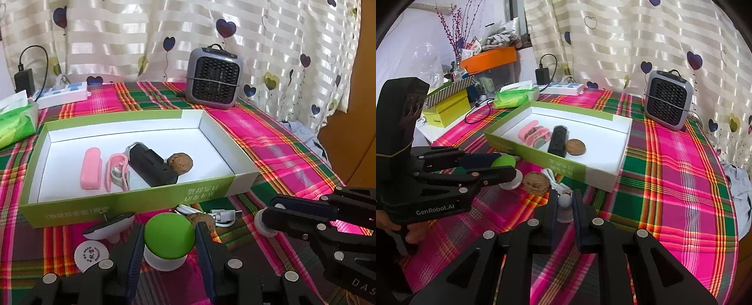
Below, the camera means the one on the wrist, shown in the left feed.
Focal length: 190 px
Prompt: Are the camera and the green knob located at 169,231 separated by more than 24 cm?
Response: no

Prompt: Are the camera and the box located at 138,207 separated by more than 7 cm?
Response: yes

Prompt: Are the camera and the point at 281,177 separated by more than 10 cm?
Response: yes

Prompt: Are the camera and the point at 311,231 separated by more than 8 cm?
Response: yes

Prompt: Are the camera and the point at 112,83 separated by more than 60 cm?
Response: no

Prompt: Are the camera and the point at 205,20 separated by more than 80 cm?
Response: no

Prompt: i need the depth for the point at 87,225
Response: about 14.3 cm

